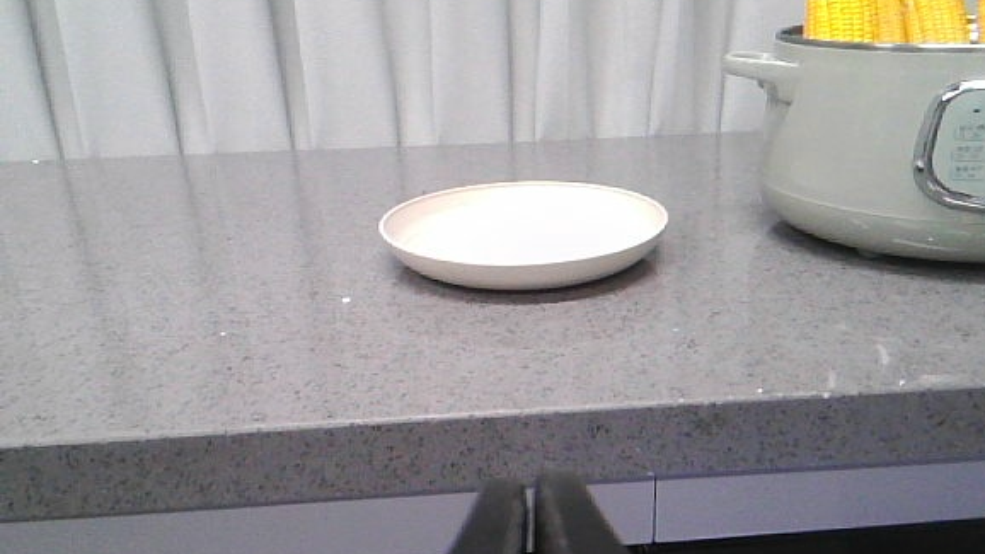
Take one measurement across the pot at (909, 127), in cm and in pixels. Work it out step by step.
Actual size ≈ 12.3 cm
Edges: (907, 44), (914, 256)
Size in pixels = √((914 - 907)² + (256 - 44)²) = 212 px
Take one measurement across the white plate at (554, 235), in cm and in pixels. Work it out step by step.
Actual size ≈ 18.5 cm
Edges: (382, 235), (660, 235)
Size in pixels = 660 - 382 = 278 px
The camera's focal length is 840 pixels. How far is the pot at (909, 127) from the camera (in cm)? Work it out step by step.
Depth = focal length · actual size / size in pixels = 840 · 12.3 / 212 = 48.7 cm
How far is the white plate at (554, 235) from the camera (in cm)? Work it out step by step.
Depth = focal length · actual size / size in pixels = 840 · 18.5 / 278 = 55.9 cm
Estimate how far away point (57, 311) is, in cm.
52.1
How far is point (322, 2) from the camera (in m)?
0.898
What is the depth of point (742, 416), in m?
0.393
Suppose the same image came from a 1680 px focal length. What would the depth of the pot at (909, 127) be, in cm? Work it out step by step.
Depth = focal length · actual size / size in pixels = 1680 · 12.3 / 212 = 97.5 cm
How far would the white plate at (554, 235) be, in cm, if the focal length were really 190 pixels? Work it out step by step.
Depth = focal length · actual size / size in pixels = 190 · 18.5 / 278 = 12.6 cm
